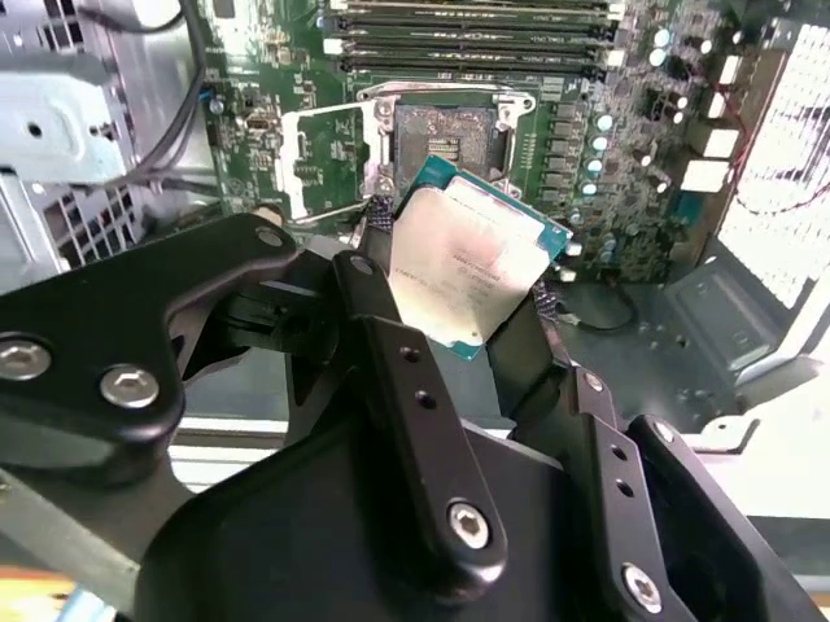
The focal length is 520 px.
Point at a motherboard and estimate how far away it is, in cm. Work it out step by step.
Location: (563, 100)
Edge pixels: (209, 141), (687, 141)
Span in pixels = 687 - 209 = 478 px
True span ≈ 28.7 cm
Distance from the camera = focal length · true span / span in pixels = 520 · 28.7 / 478 = 31.2 cm
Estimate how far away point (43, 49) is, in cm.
25.0
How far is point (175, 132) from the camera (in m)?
0.264
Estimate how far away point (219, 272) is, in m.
0.087
